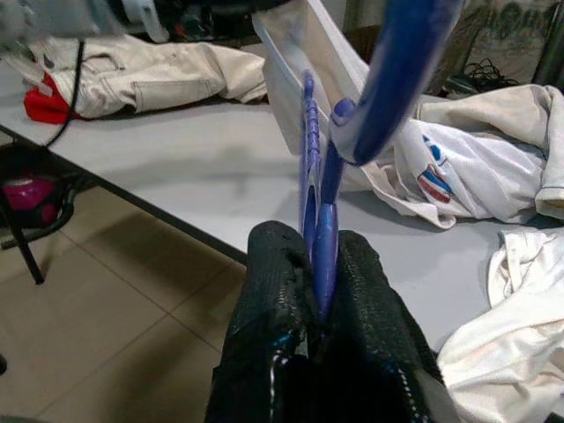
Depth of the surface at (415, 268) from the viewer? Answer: approx. 298 millimeters
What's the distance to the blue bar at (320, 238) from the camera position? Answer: approx. 74 millimeters
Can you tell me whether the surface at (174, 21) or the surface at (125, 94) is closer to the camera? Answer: the surface at (174, 21)
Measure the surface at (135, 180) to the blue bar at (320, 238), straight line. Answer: approx. 422 millimeters
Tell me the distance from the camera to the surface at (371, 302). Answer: approx. 62 millimeters
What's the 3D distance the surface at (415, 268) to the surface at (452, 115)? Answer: approx. 218 millimeters
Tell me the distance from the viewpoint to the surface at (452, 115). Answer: approx. 414 millimeters
